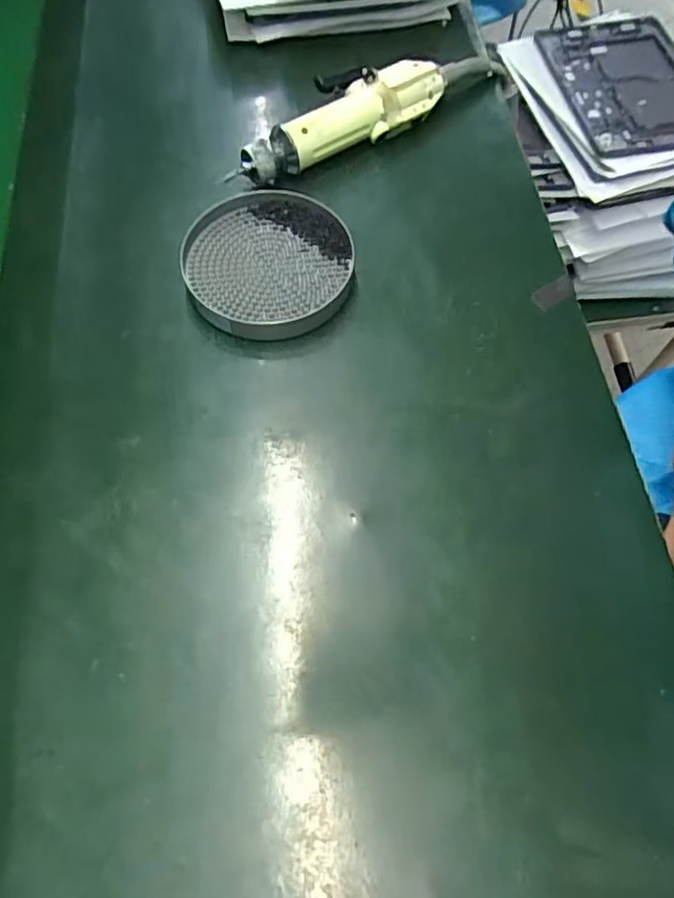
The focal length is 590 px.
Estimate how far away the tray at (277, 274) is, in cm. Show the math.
Edges: (180, 265), (354, 265)
True size parallel to the image plane ≈ 12.0 cm
Size in pixels = 354 - 180 = 174 px
Depth = focal length × true size / size in pixels = 590 × 12.0 / 174 = 40.7 cm
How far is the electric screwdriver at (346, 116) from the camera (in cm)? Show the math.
Edges: (225, 181), (478, 55)
True size parallel to the image plane ≈ 21.7 cm
Size in pixels = √((478 - 225)² + (181 - 55)²) = 283 px
Depth = focal length × true size / size in pixels = 590 × 21.7 / 283 = 45.2 cm
